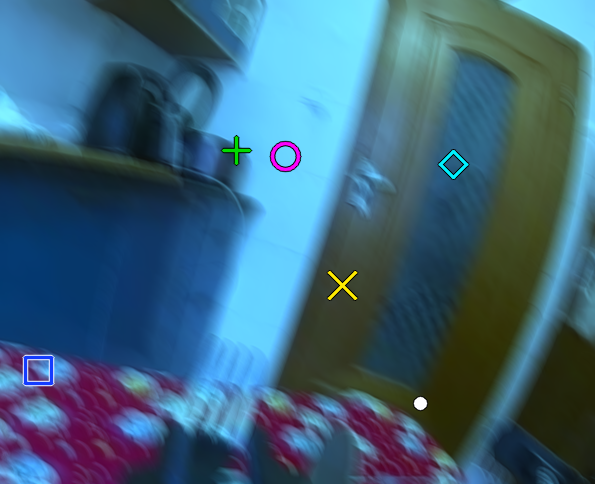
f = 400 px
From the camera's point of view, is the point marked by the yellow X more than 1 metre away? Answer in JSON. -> {"value": true}
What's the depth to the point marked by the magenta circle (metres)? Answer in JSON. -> {"value_m": 1.52}
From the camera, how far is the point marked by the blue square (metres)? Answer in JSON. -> {"value_m": 0.31}
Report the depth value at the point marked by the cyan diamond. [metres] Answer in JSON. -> {"value_m": 1.39}
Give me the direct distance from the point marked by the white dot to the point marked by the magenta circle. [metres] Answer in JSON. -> {"value_m": 1.06}
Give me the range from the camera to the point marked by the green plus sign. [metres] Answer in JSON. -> {"value_m": 1.37}
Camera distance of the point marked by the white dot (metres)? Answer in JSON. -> {"value_m": 1.41}
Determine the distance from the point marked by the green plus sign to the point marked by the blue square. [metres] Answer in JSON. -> {"value_m": 1.14}
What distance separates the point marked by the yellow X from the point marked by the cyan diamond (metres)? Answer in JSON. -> {"value_m": 0.62}
